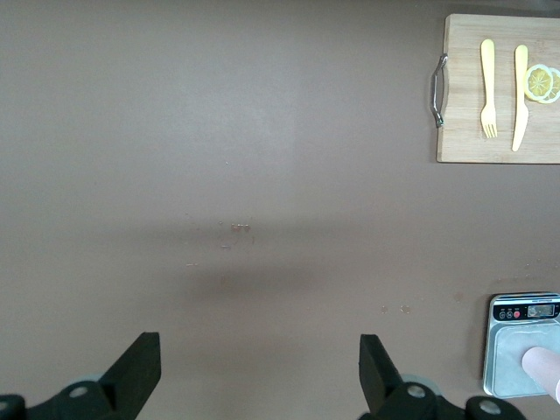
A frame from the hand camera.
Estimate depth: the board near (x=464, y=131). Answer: 22.9 in
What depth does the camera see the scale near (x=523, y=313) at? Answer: 24.9 in
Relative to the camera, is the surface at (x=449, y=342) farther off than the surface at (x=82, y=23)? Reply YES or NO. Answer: YES
